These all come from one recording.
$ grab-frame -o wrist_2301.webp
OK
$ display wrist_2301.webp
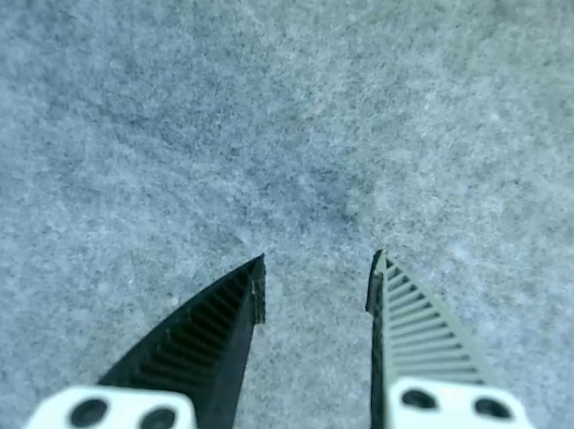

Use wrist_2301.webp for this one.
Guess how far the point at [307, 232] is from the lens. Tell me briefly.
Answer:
Maybe 13.4 cm.
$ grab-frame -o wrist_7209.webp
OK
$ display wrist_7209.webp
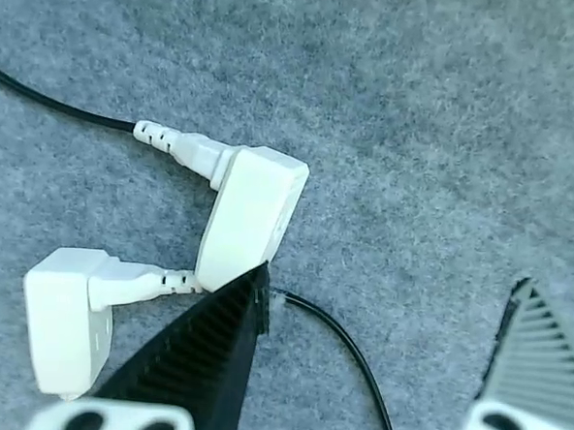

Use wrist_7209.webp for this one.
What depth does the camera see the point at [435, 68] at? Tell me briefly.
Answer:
Somewhere near 14.5 cm.
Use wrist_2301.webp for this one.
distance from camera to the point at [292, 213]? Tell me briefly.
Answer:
13.3 cm.
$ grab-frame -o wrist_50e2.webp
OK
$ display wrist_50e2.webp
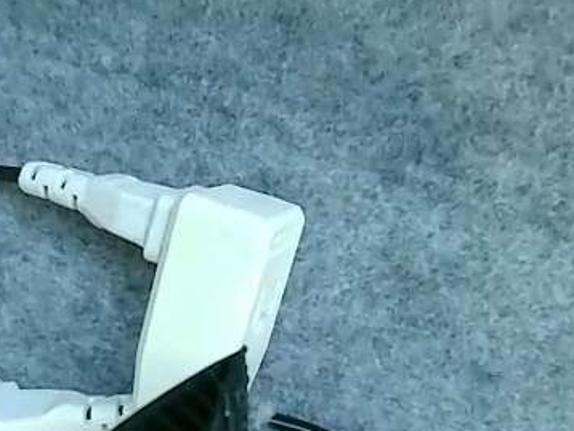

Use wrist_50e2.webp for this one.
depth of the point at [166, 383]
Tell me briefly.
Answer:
Looks like 13.9 cm.
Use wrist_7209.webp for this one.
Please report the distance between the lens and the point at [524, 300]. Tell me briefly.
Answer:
10.2 cm from the camera.
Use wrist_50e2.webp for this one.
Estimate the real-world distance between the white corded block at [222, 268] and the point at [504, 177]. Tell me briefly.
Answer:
About 6.4 cm apart.
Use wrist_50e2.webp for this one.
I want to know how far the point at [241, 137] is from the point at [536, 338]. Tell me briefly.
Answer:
Somewhere around 7.9 cm.
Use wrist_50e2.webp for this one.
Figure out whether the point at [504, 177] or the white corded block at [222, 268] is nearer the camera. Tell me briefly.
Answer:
the white corded block at [222, 268]
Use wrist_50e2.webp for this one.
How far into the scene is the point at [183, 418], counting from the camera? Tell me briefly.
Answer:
11.0 cm from the camera.
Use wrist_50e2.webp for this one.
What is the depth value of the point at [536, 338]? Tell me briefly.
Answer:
Somewhere near 15.9 cm.
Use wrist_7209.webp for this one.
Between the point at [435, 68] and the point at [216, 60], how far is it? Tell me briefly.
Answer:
Looks like 7.3 cm.
